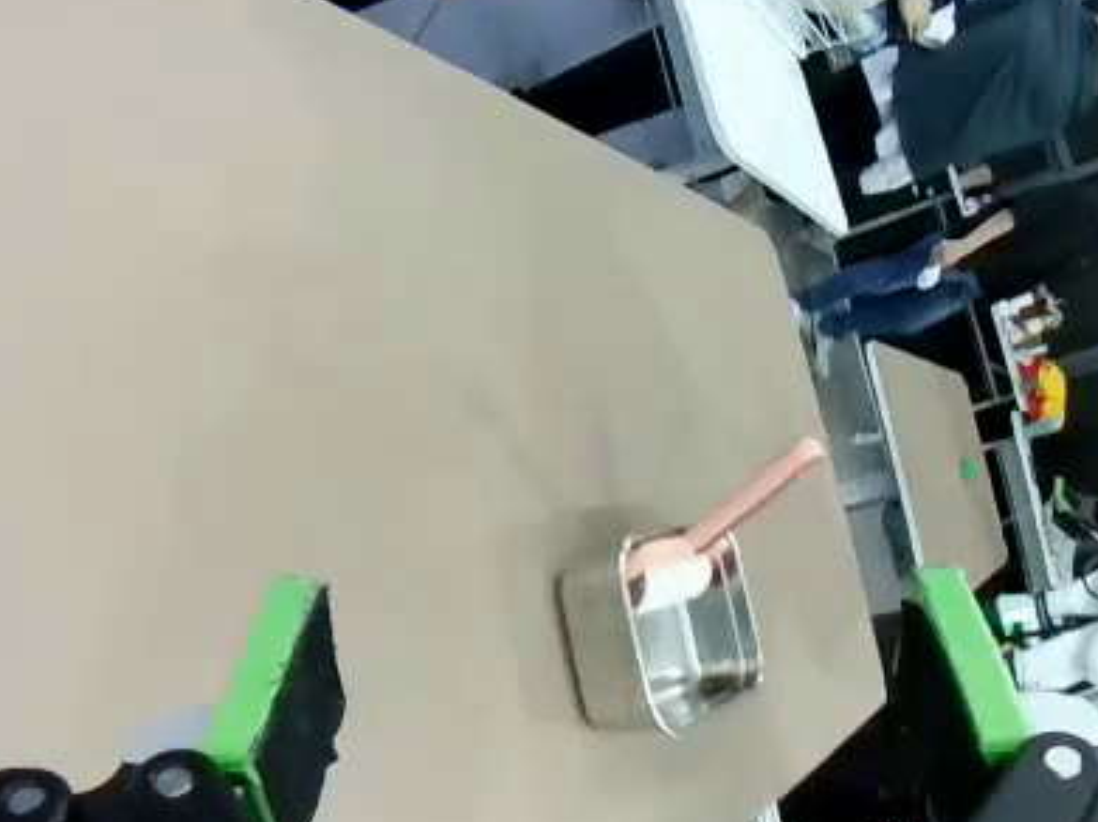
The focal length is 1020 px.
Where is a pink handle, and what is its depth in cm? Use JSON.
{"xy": [806, 454], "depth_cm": 63.4}
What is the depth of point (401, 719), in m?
0.467
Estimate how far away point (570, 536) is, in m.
0.652
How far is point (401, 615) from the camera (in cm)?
49.2
